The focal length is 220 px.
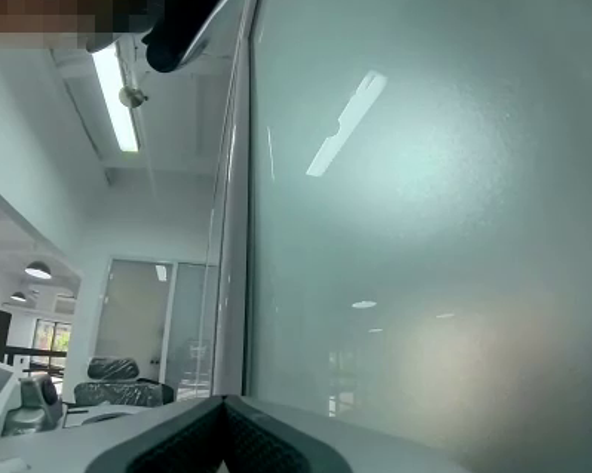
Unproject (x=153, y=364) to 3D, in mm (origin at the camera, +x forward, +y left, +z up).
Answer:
(2199, 1815, -1639)

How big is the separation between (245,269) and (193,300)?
2.811 metres

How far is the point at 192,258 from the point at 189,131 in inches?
67.03

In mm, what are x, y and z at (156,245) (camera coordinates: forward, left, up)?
(2747, 1920, -55)

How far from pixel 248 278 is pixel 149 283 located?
3005 mm

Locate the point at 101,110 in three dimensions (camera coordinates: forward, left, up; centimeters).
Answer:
(192.5, 208.9, 164.5)

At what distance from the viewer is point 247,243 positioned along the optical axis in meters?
0.324

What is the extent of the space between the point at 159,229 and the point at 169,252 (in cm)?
40.6

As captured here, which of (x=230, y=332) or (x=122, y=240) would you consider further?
(x=122, y=240)

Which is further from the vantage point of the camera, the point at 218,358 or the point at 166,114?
the point at 166,114

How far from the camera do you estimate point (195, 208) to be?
124.39 inches

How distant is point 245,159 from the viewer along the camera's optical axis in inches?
15.80

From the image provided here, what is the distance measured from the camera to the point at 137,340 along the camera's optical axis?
2.225m

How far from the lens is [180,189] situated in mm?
3191

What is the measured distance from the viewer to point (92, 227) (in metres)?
2.469

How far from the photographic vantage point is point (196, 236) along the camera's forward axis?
3012 millimetres

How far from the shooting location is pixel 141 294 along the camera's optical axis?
8.092 feet

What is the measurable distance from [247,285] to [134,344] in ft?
10.069

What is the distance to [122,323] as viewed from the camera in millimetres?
2220

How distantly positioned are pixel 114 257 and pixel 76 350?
1.462 metres
